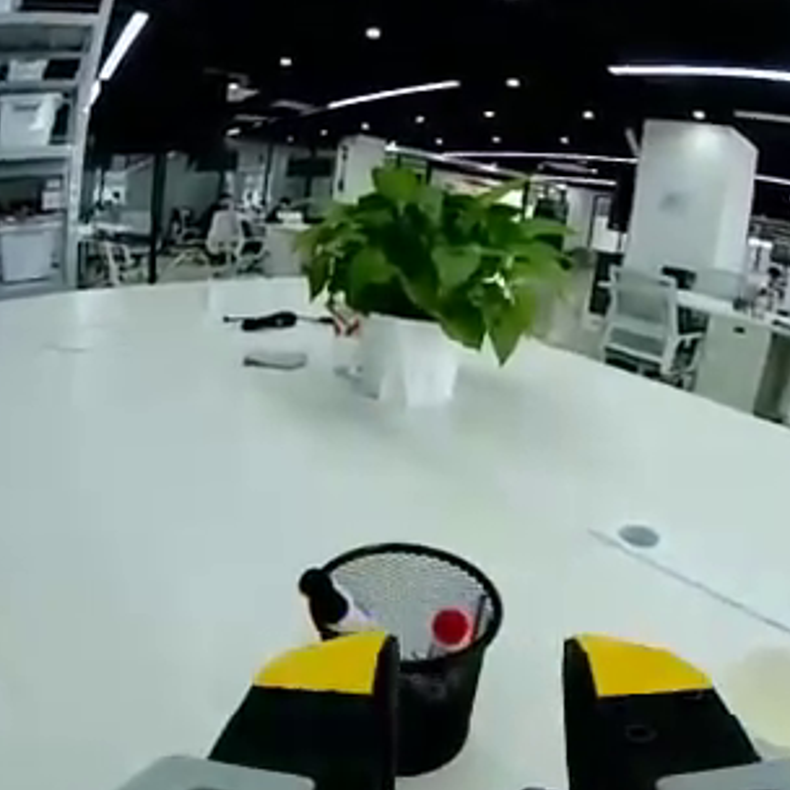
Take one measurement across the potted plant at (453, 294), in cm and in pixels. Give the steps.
Physical size ≈ 28.8 cm
Opposite edges: (366, 193), (507, 356)
Apparent size = √((507 − 366)² + (356 − 193)²) = 216 px
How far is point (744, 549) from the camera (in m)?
0.483
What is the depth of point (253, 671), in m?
0.284
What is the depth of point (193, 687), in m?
0.259
